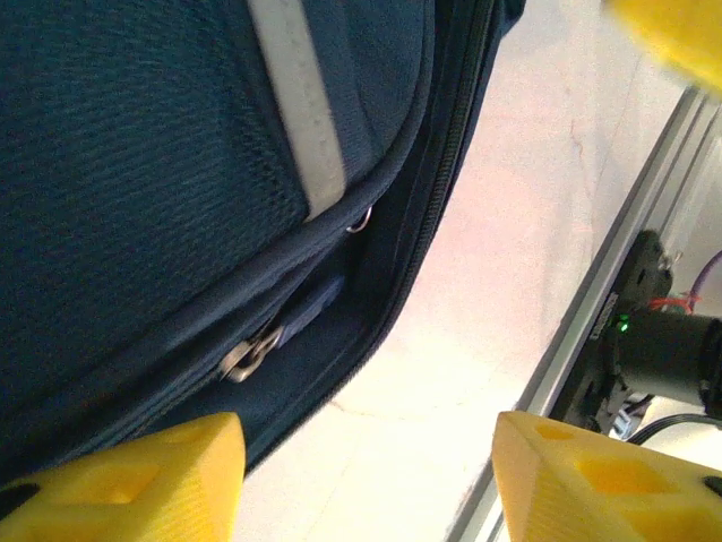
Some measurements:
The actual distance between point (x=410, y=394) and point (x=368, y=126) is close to 15.8 cm.
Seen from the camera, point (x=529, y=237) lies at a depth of 27.6 cm.
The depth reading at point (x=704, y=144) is 45.2 cm.
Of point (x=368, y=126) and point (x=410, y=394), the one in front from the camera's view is point (x=368, y=126).
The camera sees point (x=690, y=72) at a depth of 11.0 cm.
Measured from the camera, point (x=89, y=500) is 6.3 cm away.
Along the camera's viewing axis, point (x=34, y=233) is 6.6 cm out.
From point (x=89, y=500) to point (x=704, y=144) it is 57.7 cm.
